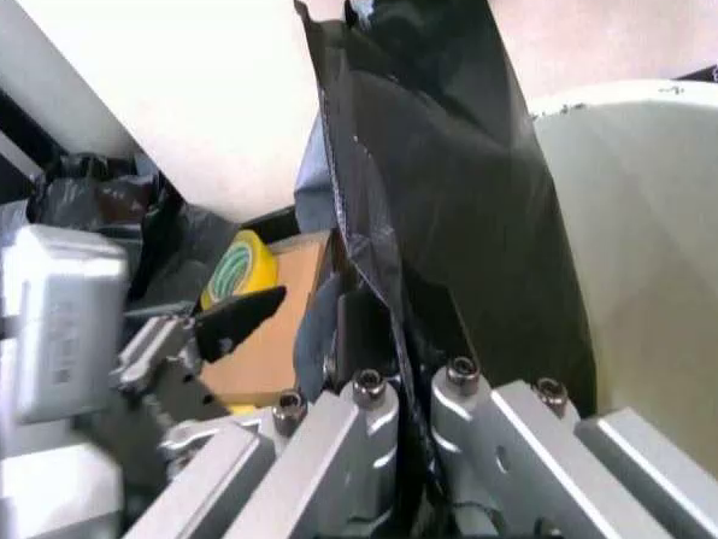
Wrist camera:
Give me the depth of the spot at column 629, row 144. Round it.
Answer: ~23 cm
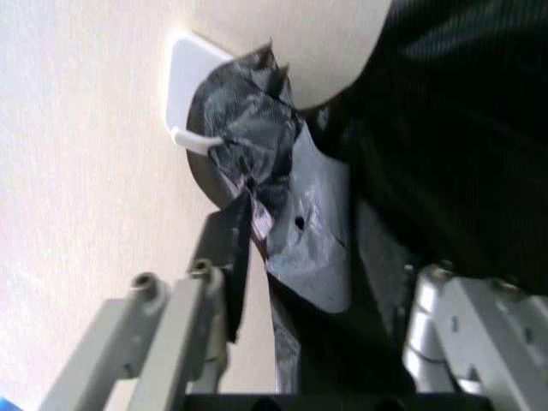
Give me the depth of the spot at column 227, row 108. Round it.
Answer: ~13 cm
